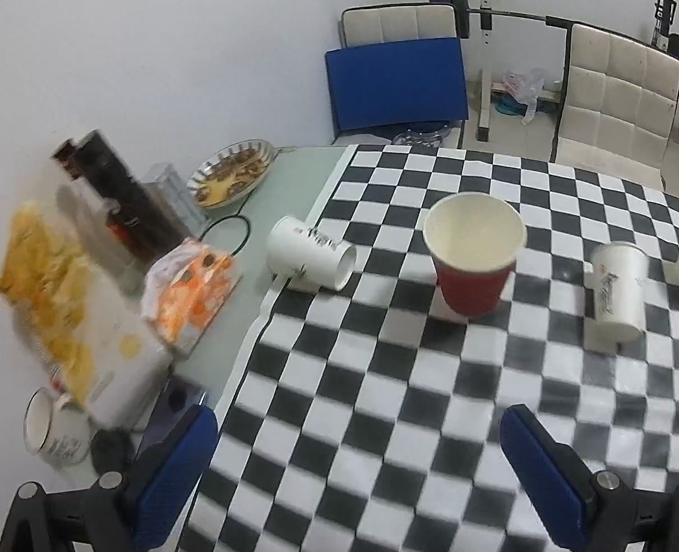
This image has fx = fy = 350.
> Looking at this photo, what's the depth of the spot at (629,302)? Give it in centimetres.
Approximately 25.0cm.
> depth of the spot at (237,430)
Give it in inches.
Approximately 13.4in.
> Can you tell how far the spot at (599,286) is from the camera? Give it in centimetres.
Approximately 28.9cm.
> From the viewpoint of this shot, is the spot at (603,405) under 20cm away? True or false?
False.
